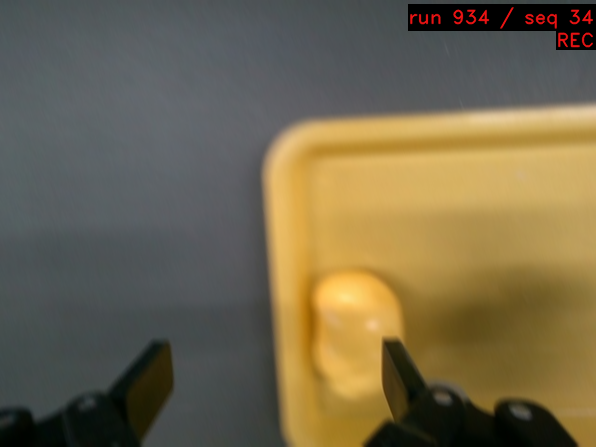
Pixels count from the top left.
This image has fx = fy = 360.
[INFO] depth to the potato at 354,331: 23.7 centimeters
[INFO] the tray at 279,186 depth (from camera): 24.6 centimeters
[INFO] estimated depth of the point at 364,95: 25.4 centimeters
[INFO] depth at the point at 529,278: 26.7 centimeters
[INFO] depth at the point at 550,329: 27.3 centimeters
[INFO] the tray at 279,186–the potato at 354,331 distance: 10.8 centimeters
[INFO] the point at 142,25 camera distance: 25.5 centimeters
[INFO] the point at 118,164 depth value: 27.4 centimeters
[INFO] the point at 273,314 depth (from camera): 28.8 centimeters
